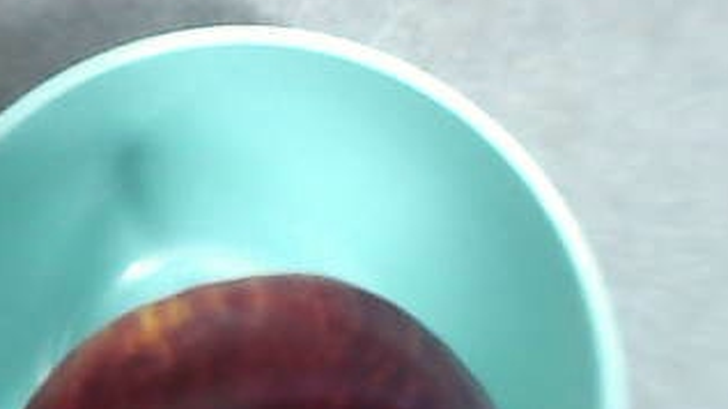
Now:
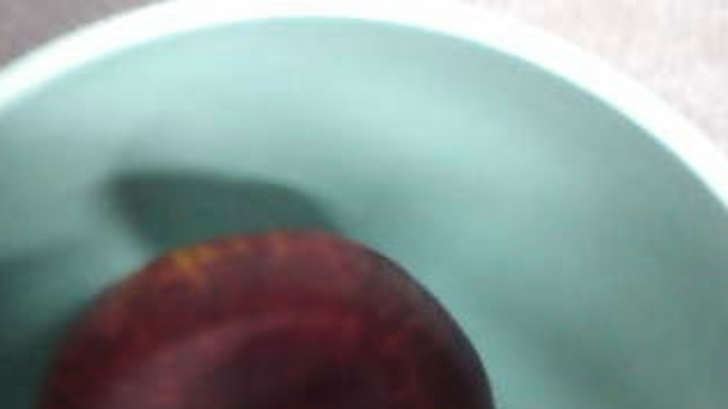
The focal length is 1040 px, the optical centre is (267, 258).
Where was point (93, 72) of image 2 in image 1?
[151, 61]
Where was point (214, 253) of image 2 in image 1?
moved
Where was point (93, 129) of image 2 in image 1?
[133, 107]
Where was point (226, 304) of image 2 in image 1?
moved
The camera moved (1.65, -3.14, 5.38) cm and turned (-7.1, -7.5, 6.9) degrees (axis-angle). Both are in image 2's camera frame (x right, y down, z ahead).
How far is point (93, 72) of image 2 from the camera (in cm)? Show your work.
Same point in image 1: (151, 61)
Lens distortion: small
Corrected for the turn = (151, 61) rotated by (7.1, 7.5, -6.9) degrees = (255, -67)
Parallax in x = 255 − 93 = 162 px
Pixels from centre = 255 − 267 = -12 px
Depth = (focal length × move right − pixels from centre × move ahead) / parallax = (1040 × 1.65 − (-12) × 5.38) / 162 = (1716 − (-64.56)) / 162 = 1780.56 / 162 = 11.0 cm
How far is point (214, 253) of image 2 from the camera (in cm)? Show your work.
Same point in image 1: it moved, so can't triangulate
Depth ≈ 11.8 cm
